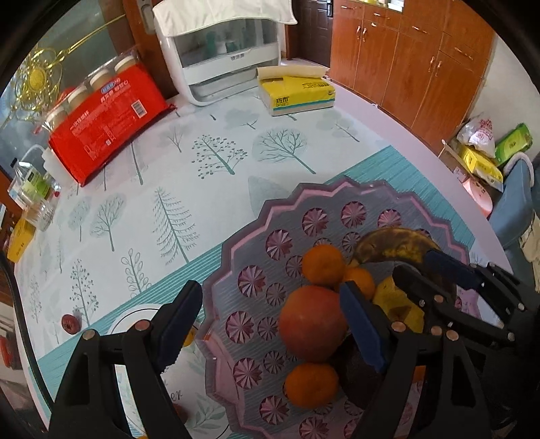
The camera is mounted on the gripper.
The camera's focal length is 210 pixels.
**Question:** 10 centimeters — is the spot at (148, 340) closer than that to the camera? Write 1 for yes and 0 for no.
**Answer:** 1

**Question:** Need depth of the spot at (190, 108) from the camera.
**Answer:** 0.403 meters

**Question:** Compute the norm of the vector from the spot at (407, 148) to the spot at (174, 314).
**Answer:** 0.417 meters

